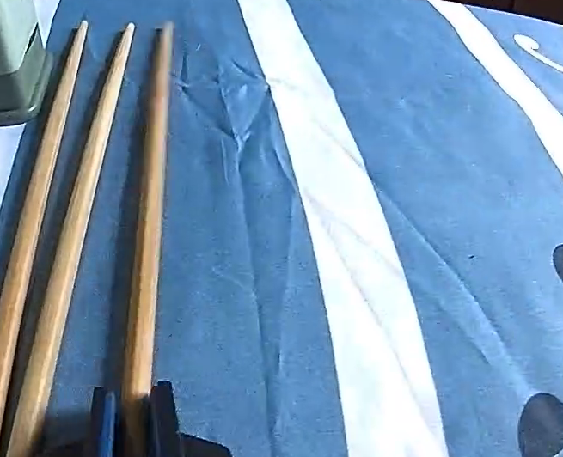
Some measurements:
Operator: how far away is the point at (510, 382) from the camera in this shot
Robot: Approximately 143 mm.
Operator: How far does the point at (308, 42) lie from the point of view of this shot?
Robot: Approximately 259 mm.
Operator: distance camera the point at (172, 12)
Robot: Approximately 267 mm.
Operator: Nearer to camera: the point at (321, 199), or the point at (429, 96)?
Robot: The point at (321, 199).
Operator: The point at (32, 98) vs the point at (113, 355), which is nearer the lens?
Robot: The point at (113, 355).
